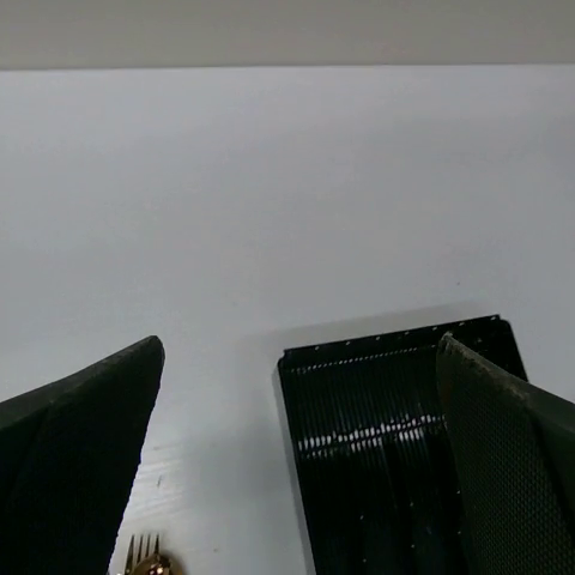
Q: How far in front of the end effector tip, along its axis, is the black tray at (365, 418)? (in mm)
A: 84 millimeters
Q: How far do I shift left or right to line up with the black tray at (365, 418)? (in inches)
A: right by 1.8 inches
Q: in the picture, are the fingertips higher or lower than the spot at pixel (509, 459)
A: higher
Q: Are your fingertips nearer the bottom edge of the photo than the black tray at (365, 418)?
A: no
